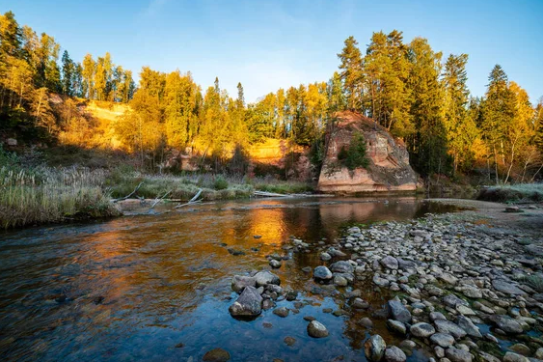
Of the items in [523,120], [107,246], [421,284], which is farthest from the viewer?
[523,120]

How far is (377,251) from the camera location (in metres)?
5.13

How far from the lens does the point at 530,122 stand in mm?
39214

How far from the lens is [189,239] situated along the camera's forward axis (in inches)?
250

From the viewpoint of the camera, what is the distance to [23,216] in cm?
714

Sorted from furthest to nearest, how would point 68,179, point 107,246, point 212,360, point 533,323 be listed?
point 68,179, point 107,246, point 533,323, point 212,360

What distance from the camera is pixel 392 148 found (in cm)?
3237

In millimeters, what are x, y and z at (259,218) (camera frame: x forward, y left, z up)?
(10232, 531, -1703)

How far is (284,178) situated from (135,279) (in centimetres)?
4130

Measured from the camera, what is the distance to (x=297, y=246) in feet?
19.1

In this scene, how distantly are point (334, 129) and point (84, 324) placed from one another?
34.9 m

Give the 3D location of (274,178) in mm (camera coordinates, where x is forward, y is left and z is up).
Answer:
(43233, -524, 562)

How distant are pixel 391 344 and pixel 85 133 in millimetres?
51058

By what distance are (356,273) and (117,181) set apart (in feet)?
57.2

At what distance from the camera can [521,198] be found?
15330mm

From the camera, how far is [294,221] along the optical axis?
9.65m

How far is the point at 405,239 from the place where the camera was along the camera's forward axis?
20.3 ft

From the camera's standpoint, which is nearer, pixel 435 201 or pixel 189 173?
pixel 435 201

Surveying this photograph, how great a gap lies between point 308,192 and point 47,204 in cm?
2576

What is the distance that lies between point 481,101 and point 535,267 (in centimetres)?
5304

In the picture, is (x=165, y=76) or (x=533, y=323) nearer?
(x=533, y=323)

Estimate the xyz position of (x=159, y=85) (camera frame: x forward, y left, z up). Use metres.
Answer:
(50.16, 25.04, 21.35)

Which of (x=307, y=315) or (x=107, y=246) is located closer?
(x=307, y=315)
